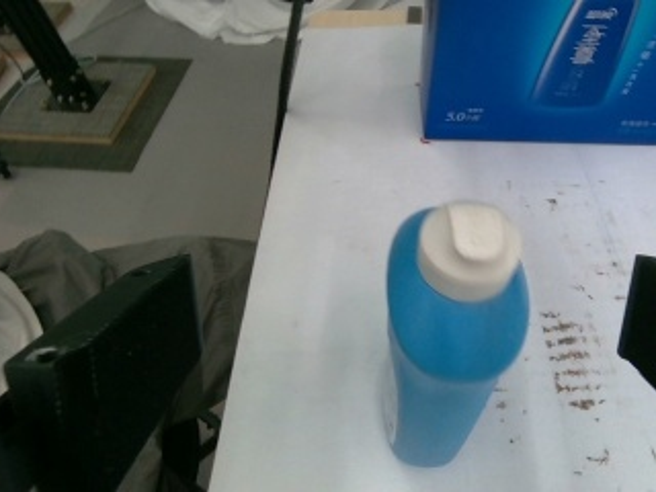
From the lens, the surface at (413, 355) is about 15.4 cm away.
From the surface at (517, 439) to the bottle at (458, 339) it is 17.4 cm.
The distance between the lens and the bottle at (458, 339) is 14.6 cm.
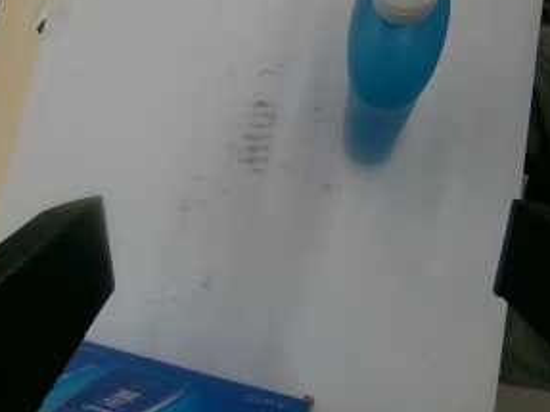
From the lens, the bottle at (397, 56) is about 22.6 cm away.
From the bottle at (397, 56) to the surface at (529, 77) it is 22.2 cm.
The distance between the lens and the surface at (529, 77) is 37.5 cm.
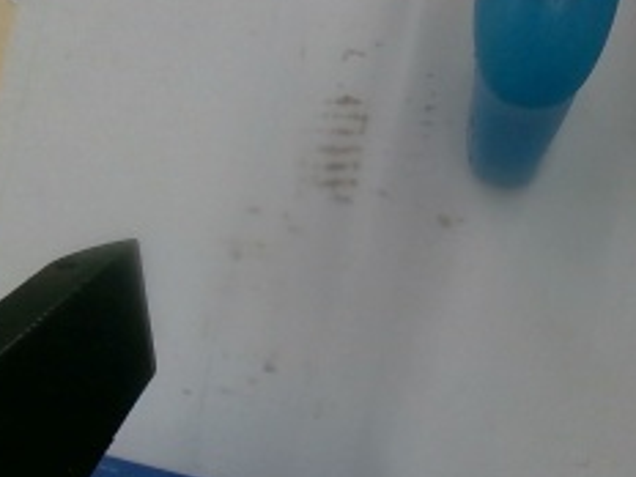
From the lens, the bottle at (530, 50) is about 21.8 cm away.
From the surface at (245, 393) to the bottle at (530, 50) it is 27.0 cm.
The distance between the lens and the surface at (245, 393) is 38.5 cm.
